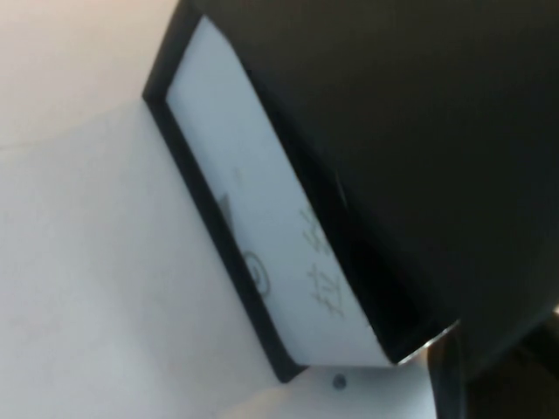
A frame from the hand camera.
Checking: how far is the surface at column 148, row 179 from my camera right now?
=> 11.6 cm
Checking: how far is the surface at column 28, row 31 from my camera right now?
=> 11.5 cm
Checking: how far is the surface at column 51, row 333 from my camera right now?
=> 10.2 cm
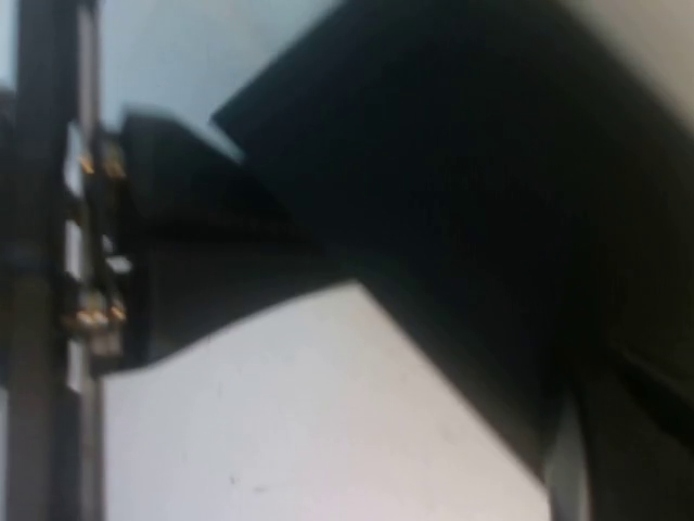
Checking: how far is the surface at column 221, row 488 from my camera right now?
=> 24.8 cm
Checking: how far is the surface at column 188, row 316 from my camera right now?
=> 14.7 cm
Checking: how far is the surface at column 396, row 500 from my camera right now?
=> 21.2 cm
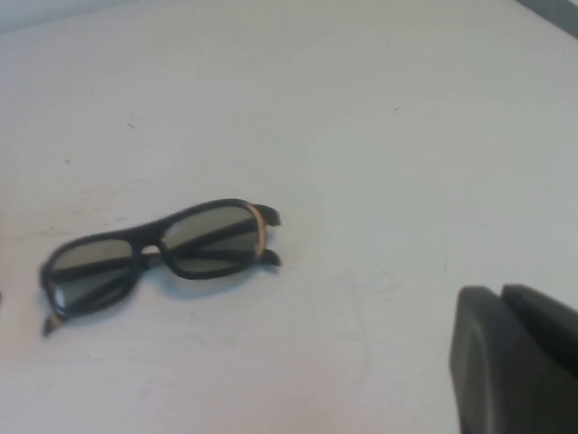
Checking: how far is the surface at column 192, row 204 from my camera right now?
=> 39.0 cm
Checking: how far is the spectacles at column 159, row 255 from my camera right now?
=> 35.2 cm
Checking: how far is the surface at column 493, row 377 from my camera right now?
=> 8.3 cm
